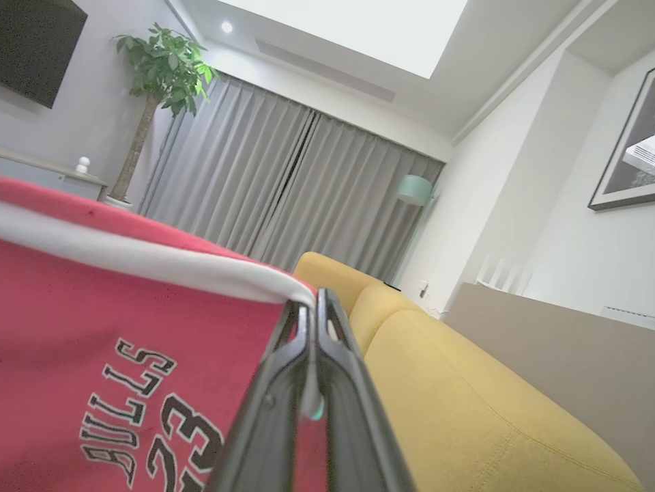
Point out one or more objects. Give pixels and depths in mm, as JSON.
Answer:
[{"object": "yellow sofa", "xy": [487, 411], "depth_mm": 556}, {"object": "garment", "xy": [42, 322], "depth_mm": 131}]

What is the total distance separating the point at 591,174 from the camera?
61.55 inches

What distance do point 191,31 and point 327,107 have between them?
5.157ft

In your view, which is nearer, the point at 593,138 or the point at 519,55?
the point at 593,138

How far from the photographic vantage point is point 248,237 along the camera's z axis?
3.675m

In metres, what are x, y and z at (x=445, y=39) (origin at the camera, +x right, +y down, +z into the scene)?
(0.780, -1.371, 2.372)

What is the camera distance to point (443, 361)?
0.813 m

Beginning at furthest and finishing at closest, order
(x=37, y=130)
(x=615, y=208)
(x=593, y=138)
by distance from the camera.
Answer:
(x=37, y=130), (x=593, y=138), (x=615, y=208)

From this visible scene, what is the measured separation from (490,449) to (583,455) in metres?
0.131

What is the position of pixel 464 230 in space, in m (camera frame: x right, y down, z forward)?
(0.799, -0.086, 2.022)

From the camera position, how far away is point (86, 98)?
2.609 metres

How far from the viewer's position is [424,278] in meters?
2.367

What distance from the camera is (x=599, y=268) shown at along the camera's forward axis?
1.244 metres

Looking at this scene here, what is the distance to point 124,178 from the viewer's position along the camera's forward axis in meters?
3.089

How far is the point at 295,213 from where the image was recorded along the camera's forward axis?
367.5cm

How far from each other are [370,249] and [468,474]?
315.7 cm

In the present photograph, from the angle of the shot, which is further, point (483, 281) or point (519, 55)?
point (519, 55)

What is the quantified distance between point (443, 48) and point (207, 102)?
8.120ft
